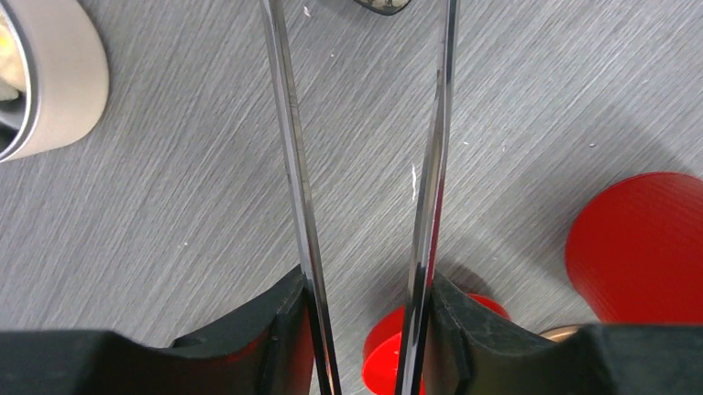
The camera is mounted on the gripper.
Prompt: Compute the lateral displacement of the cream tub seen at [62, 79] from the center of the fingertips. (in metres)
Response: 0.169 metres left.

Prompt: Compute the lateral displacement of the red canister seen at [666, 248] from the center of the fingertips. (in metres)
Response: 0.144 metres right.

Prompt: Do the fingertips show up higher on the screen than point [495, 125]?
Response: No.

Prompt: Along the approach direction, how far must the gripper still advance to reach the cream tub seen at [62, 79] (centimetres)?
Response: Approximately 11.6 centimetres.

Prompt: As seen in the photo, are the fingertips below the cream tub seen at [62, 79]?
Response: Yes.

